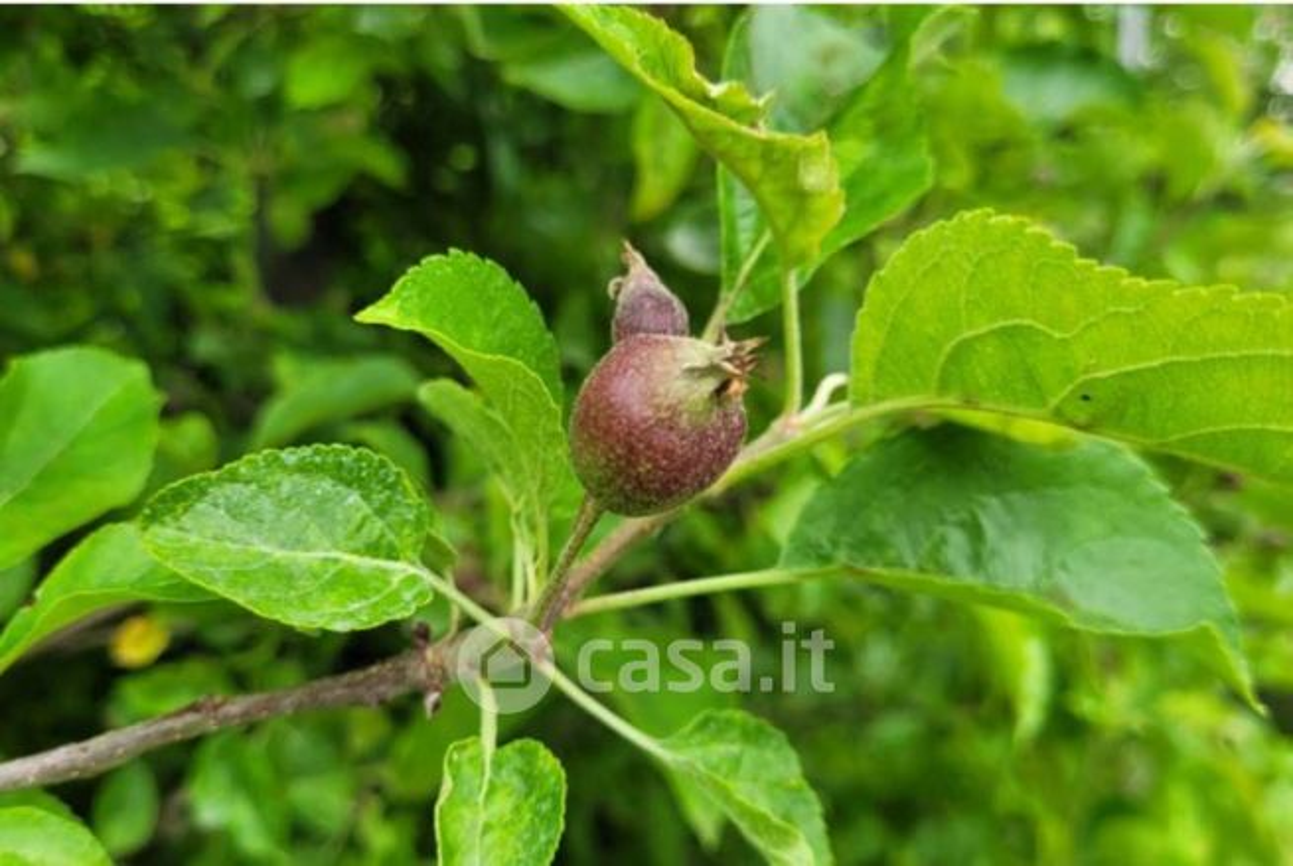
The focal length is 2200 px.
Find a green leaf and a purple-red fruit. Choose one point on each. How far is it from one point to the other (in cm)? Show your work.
Green leaf: pixel (1023, 537), depth ≈ 27.8 cm
Purple-red fruit: pixel (660, 421), depth ≈ 22.3 cm
Offset in the image plane ≈ 4.8 cm
Depth offset = 27.8 - 22.3 = 5.5 cm
Straight-line distance = √(offset in the image plane² + depth offset²) = √(4.8² + 5.5²) = 7.3 cm
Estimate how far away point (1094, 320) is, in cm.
24.2
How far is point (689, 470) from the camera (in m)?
0.226
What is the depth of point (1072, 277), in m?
0.239
